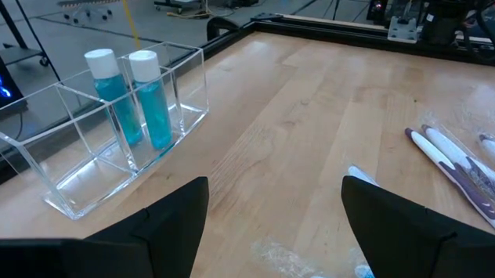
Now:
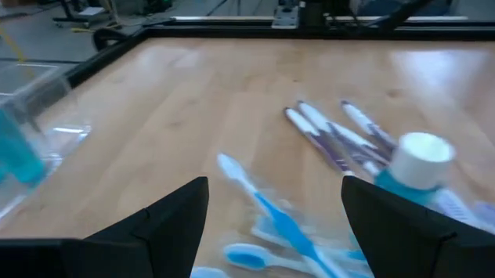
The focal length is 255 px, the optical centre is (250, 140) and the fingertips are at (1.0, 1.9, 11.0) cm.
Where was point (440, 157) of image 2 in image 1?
out of view
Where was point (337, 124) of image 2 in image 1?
[477, 160]
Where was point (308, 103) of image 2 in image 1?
[437, 129]
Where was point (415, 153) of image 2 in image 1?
out of view
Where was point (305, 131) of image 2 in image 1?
[437, 161]
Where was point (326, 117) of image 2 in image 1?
[462, 149]
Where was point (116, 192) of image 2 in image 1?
[234, 178]
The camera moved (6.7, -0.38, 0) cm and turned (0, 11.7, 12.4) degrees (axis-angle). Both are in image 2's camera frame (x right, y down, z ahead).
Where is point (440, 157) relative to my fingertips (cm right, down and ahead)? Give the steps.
Match in image 1: out of view, so can't triangulate
Depth ≈ 11.8 cm
Right of the camera = (x - centre x) * depth / focal length = (440 - 250) * 11.8 / 255 = 8.8 cm
Down from the camera = (y - centre y) * depth / focal length = (157 - 140) * 11.8 / 255 = 0.8 cm
From the fingertips = (right, down, depth) - fingertips = (8.8, 0.8, 11.8) - (1.0, 1.9, 11.0) = (7.8, -1.1, 0.8) cm
Between the fingers? no
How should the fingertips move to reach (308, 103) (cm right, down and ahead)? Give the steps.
Match in image 1: (437, 129)
Lens distortion: small
Corrected for the turn = (437, 129) rotated by (0, -11.7, -12.4) degrees = (361, 100)
Shift in x = 361 - 308 = 53 px
Pixels from centre = 361 - 250 = 111 px
Depth = (focal length * move right - pixels from centre * move ahead) / shift = (255 * 6.7 - 111 * 0) / 53 = (1708.5 - 0) / 53 = 1708.5 / 53 = 32.2 cm
Right of the camera ≈ 7.5 cm
Down from the camera ≈ -4.7 cm
From the fingertips = (right, down, depth) - fingertips = (7.5, -4.7, 32.2) - (1.0, 1.9, 11.0) = (6.5, -6.6, 21.2) cm
Between the fingers? no
